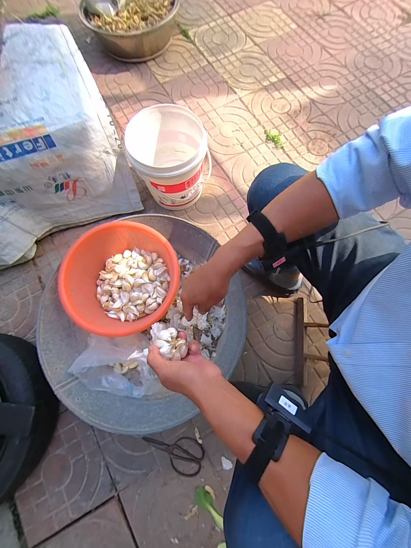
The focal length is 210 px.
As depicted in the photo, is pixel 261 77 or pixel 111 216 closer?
pixel 111 216

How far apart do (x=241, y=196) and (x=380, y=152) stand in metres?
0.689

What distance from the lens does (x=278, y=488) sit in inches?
9.25

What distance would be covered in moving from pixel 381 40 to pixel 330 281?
1657 mm

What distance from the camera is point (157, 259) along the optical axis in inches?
27.86

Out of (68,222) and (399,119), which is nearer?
(399,119)

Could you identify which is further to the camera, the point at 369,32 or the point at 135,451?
the point at 369,32

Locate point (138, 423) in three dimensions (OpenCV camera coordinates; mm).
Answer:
(-175, 392, 546)

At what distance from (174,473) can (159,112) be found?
46.87 inches

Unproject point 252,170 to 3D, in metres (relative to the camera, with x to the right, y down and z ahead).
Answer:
(0.212, -0.464, 0.931)

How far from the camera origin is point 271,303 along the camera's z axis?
784mm

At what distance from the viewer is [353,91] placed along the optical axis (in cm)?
105.4

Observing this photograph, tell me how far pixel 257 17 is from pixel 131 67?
80.5 centimetres

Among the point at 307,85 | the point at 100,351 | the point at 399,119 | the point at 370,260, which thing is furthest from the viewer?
the point at 307,85

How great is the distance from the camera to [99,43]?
111.3 cm

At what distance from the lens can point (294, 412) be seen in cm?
28.3

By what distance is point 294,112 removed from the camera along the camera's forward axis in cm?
102.4

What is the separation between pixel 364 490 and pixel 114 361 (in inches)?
21.18

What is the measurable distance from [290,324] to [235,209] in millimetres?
514

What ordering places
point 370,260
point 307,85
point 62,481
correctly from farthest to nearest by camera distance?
point 307,85 → point 62,481 → point 370,260

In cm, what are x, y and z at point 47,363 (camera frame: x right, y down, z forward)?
(-43.0, 24.3, 56.7)

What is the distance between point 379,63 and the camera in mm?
1100

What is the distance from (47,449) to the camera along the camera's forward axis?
0.674 metres
